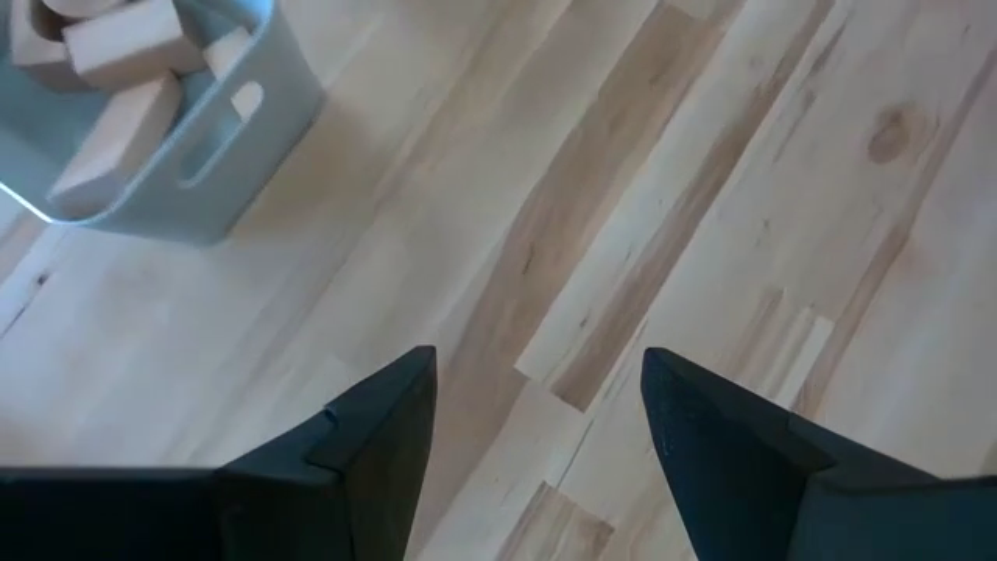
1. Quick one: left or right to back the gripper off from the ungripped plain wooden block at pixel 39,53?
Right
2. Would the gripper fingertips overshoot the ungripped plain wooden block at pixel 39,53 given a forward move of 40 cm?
Yes
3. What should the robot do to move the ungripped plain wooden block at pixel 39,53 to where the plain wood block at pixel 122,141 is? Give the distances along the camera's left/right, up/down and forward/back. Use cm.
Right by 8.0 cm, down by 6.1 cm, back by 4.6 cm
